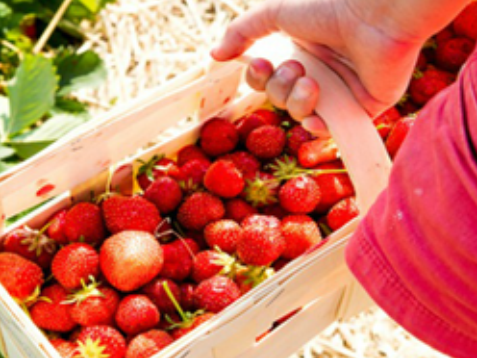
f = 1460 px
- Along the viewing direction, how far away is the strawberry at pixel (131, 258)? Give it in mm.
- That's 855 mm.
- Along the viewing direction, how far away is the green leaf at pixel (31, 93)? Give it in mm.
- That's 1033 mm.
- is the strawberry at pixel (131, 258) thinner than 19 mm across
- no
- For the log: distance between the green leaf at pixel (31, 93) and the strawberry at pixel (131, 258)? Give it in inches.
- Somewhere around 8.7 in.
